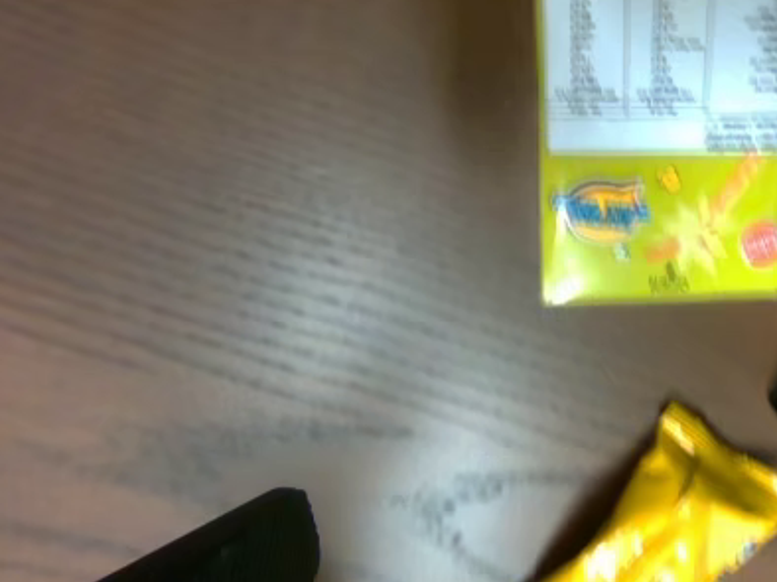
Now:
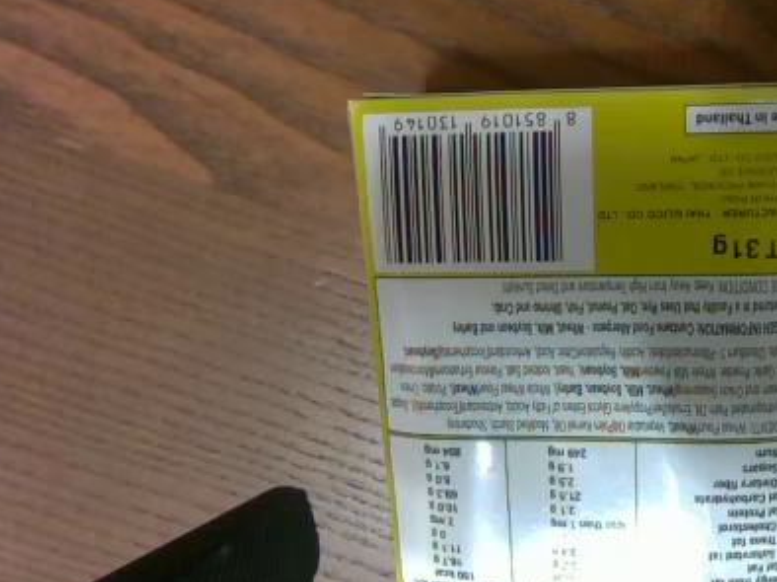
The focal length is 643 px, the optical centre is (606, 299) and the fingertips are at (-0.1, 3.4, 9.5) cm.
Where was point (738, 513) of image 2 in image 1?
[774, 39]
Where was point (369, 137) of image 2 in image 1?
out of view
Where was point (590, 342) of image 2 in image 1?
out of view
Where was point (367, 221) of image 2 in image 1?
out of view
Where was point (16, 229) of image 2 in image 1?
out of view
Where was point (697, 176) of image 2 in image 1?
out of view
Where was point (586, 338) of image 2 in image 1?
out of view
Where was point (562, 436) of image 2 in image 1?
out of view
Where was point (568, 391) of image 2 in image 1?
out of view
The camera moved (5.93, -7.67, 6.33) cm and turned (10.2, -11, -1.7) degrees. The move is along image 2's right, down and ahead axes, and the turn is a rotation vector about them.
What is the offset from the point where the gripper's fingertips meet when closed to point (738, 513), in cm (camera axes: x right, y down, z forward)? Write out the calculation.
In image 1: (774, 39)
Lens distortion: small
Corrected for the turn = (774, 39) rotated by (-10.2, 11, 1.7) degrees = (908, 158)
Shift in y = 158 − 513 = -355 px
Pixels from centre = 158 − 299 = -141 px
Depth = (focal length × move down − pixels from centre × move ahead) / shift = (643 × (-7.67) − (-141) × 6.33) / (-355) = (-4931.81 − (-892.53)) / (-355) = -4039.28 / (-355) = 11.4 cm
Right of the camera = (x − centre x) × depth / focal length = (738 − 606) × 11.4 / 643 = 2.3 cm
Down from the camera = (y − centre y) × depth / focal length = (513 − 299) × 11.4 / 643 = 3.8 cm
Offset = (right, down, depth) − fingertips = (2.3, 3.8, 11.4) − (-0.1, 3.4, 9.5) = (2.4, 0.4, 1.9) cm
Would closing now pinch that exact spot? maybe
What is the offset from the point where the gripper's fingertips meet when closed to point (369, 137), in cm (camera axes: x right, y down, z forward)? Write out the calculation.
In image 1: out of view, so can't triangulate
Estimated depth ≈ 10.5 cm
Right of the camera = (x − centre x) × depth / focal length = (369 − 606) × 10.5 / 643 = -3.9 cm
Down from the camera = (y − centre y) × depth / focal length = (137 − 299) × 10.5 / 643 = -2.6 cm
Offset = (right, down, depth) − fingertips = (-3.9, -2.6, 10.5) − (-0.1, 3.4, 9.5) = (-3.8, -6.0, 1.0) cm
Would closing now pinch that exact spot? no
